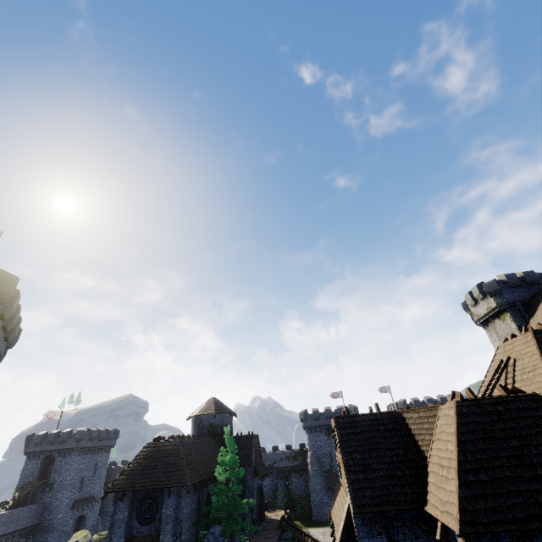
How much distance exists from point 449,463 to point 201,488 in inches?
874

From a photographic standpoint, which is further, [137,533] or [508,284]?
[508,284]

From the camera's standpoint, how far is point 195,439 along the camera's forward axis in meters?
27.9

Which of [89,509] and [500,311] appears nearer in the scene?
[500,311]

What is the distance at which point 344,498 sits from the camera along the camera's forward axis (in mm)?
12609

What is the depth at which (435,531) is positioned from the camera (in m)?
9.80

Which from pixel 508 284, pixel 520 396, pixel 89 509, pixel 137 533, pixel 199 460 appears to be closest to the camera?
pixel 520 396

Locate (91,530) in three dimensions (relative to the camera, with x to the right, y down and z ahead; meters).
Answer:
(-32.70, 47.38, 49.47)

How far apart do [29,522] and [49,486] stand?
4.67m

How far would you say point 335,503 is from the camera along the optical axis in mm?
14383

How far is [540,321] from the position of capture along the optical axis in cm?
2952

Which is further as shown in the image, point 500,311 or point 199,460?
point 500,311

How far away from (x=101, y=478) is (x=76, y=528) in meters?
7.23

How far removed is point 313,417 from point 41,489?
49.2 m

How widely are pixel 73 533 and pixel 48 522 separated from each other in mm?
6933

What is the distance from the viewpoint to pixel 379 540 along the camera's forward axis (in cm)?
976

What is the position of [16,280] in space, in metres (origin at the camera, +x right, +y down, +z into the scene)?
(-16.17, 0.62, 17.22)

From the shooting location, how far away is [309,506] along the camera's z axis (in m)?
50.8

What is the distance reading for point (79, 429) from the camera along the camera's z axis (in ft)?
164

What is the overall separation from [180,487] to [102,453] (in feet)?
154

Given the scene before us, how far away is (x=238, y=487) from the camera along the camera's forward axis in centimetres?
2306

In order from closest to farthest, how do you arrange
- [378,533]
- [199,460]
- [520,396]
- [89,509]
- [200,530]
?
[378,533]
[520,396]
[200,530]
[199,460]
[89,509]

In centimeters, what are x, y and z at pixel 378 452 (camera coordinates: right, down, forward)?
(464, 780, 1164)
